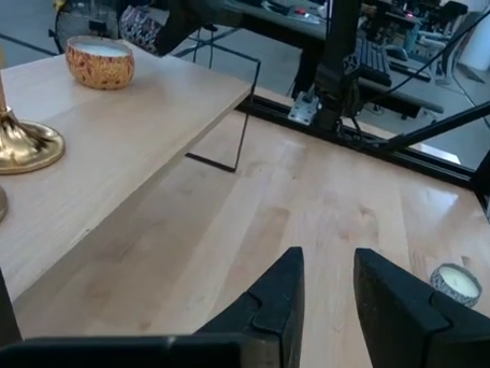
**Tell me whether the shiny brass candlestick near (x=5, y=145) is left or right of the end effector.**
left

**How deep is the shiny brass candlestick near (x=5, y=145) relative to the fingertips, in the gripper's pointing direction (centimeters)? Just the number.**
13.1

